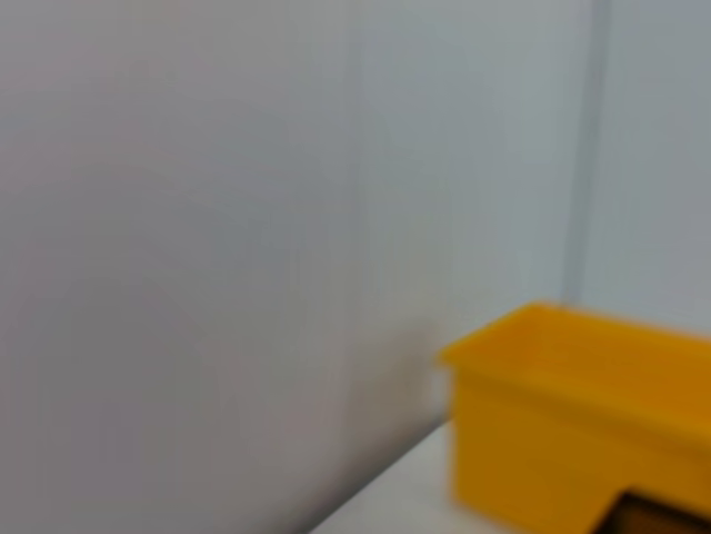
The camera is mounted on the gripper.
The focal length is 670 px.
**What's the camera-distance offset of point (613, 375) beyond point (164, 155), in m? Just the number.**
0.179

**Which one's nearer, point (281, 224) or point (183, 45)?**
point (183, 45)

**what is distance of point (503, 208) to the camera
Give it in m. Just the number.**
0.622

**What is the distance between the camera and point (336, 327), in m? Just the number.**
0.476

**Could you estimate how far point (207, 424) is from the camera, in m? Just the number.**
0.404

